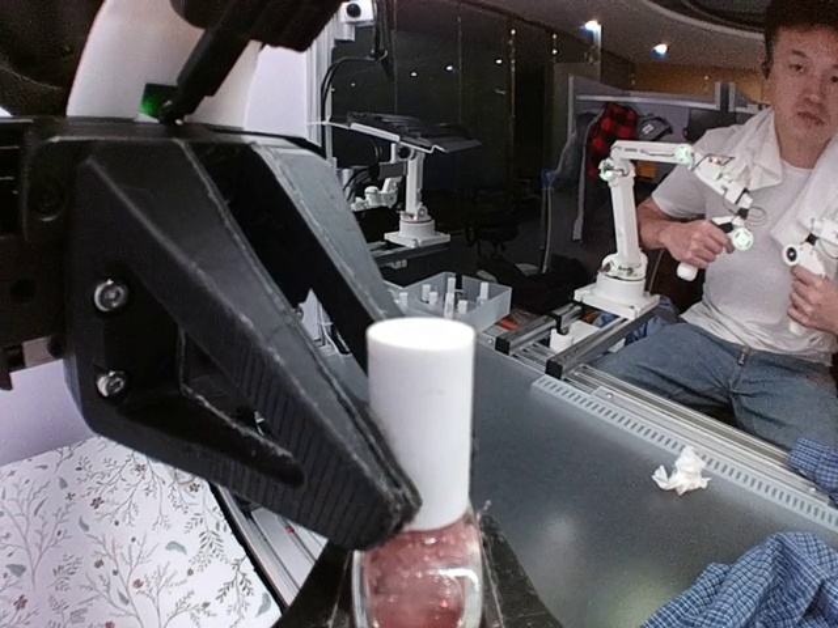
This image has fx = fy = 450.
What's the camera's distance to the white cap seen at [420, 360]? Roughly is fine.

About 2 in

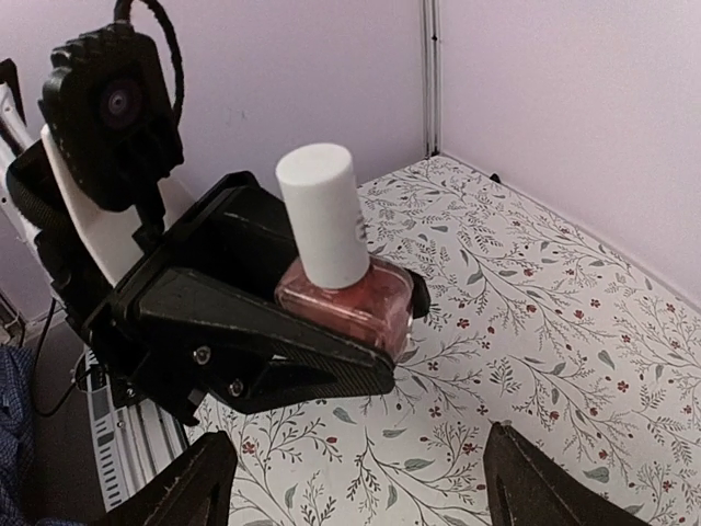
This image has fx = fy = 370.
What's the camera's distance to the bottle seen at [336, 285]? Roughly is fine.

About 3 in

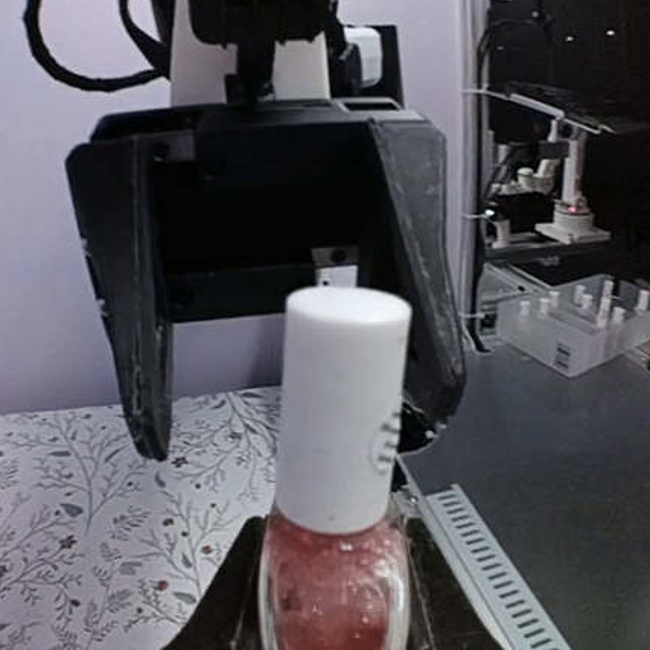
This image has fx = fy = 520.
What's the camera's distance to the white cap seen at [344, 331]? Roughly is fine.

About 2 in

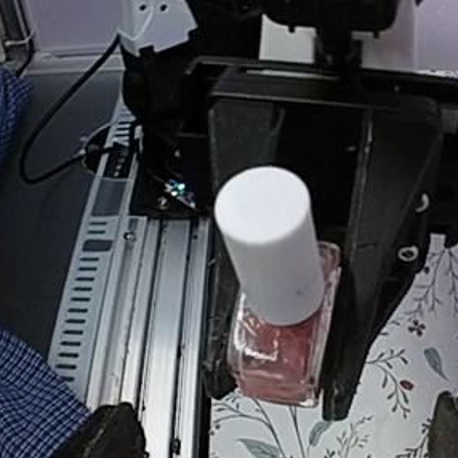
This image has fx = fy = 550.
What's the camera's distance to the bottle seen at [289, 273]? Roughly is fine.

About 4 in

